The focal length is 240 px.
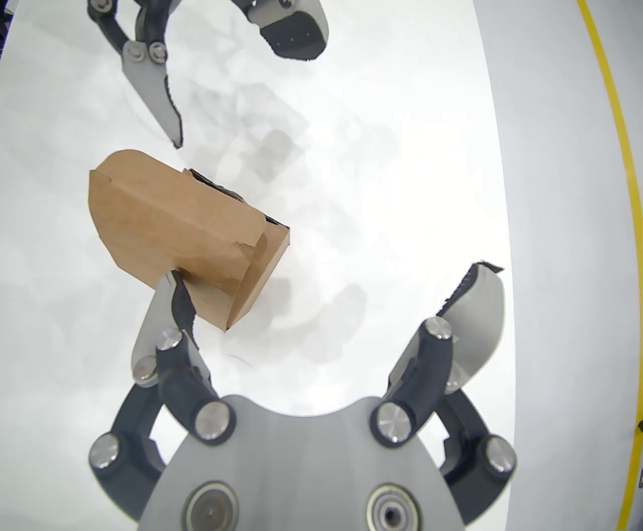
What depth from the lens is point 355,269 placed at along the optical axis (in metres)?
0.25

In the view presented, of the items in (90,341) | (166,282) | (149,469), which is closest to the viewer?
(149,469)

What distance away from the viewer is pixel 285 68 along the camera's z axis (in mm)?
255

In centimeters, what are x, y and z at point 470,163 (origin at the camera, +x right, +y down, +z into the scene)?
(17.7, -10.4, 25.9)

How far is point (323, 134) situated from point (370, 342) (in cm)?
22.1

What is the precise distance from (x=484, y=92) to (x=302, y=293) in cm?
31.2

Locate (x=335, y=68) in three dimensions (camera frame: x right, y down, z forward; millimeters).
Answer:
(28, -207, 257)

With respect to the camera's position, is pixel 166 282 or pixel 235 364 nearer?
pixel 166 282

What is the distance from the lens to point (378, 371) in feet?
0.80

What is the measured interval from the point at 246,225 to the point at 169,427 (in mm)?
241

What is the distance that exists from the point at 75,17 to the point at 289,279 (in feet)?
1.29

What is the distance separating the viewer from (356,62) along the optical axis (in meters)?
0.26

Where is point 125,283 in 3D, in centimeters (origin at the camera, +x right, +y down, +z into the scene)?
(-17.9, 2.5, 23.4)

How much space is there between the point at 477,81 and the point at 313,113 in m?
0.20

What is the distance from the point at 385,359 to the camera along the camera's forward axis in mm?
243

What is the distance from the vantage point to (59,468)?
8.64 inches

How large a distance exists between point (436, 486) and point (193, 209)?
0.389 feet

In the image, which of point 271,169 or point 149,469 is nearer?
point 149,469

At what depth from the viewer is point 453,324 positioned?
0.248 feet

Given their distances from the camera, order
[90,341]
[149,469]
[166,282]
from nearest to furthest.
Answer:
[149,469]
[166,282]
[90,341]

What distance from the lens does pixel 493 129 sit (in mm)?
262

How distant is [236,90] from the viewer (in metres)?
0.25
